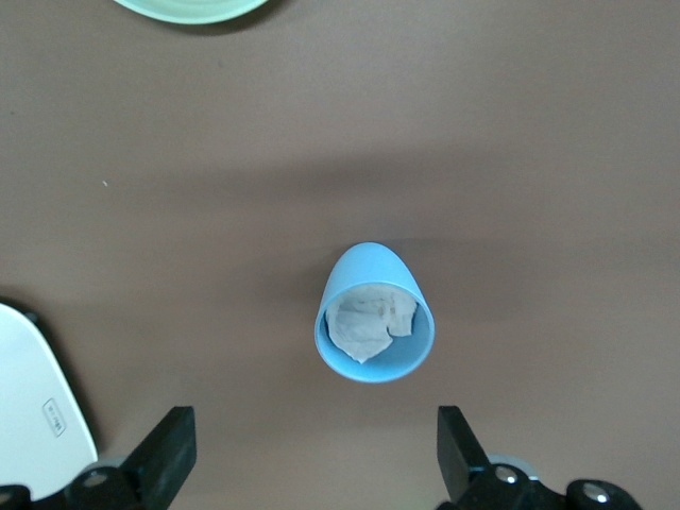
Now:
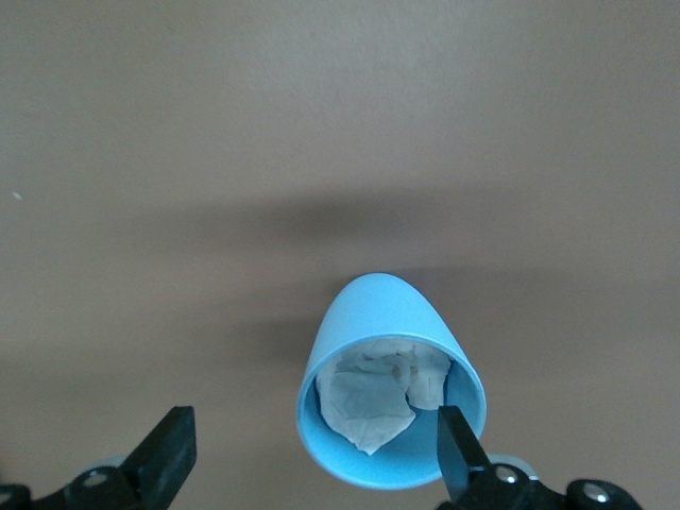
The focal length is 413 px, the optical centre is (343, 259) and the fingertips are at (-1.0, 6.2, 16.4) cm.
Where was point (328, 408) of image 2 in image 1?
[334, 333]
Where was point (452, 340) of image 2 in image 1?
[418, 290]
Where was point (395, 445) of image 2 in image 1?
[378, 358]
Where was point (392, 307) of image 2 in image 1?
[378, 265]
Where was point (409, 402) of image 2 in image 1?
[389, 331]
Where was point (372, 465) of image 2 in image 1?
[363, 369]
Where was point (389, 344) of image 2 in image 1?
[376, 291]
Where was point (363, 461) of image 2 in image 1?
[357, 367]
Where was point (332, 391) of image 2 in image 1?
[336, 323]
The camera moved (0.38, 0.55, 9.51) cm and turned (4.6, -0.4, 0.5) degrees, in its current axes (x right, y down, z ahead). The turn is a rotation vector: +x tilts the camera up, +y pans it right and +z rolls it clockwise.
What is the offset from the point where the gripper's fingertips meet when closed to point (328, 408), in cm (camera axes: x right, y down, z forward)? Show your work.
In image 1: (334, 333)
Lens distortion: small
Corrected for the turn = (334, 333) rotated by (-4.6, 0.4, -0.5) degrees = (338, 368)
Parallax in y = 368 − 408 = -40 px
Pixels from centre = 368 − 259 = 109 px
Depth = (focal length × move down − pixels from centre × move ahead) ÷ parallax = (413 × 0.55 − 109 × 9.51) ÷ (-40) = (227.15 − 1036.59) ÷ (-40) = -809.44 ÷ (-40) = 20.2 cm
Right of the camera = (x − centre x) × depth ÷ focal length = (328 − 343) × 20.2 ÷ 413 = -0.7 cm
Down from the camera = (y − centre y) × depth ÷ focal length = (408 − 259) × 20.2 ÷ 413 = 7.3 cm
Offset = (right, down, depth) − fingertips = (-0.7, 7.3, 20.2) − (-1.0, 6.2, 16.4) = (0.3, 1.1, 3.8) cm
Between the fingers? no
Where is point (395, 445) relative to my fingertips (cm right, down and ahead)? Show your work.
In image 1: (378, 358)
Lens distortion: small
Corrected for the turn = (378, 358) rotated by (-4.6, 0.4, -0.5) degrees = (383, 394)
Parallax in y = 394 − 445 = -51 px
Pixels from centre = 394 − 259 = 135 px
Depth = (focal length × move down − pixels from centre × move ahead) ÷ parallax = (413 × 0.55 − 135 × 9.51) ÷ (-51) = (227.15 − 1283.85) ÷ (-51) = -1056.7 ÷ (-51) = 20.7 cm
Right of the camera = (x − centre x) × depth ÷ focal length = (395 − 343) × 20.7 ÷ 413 = 2.6 cm
Down from the camera = (y − centre y) × depth ÷ focal length = (445 − 259) × 20.7 ÷ 413 = 9.3 cm
Offset = (right, down, depth) − fingertips = (2.6, 9.3, 20.7) − (-1.0, 6.2, 16.4) = (3.6, 3.1, 4.3) cm
Between the fingers? no
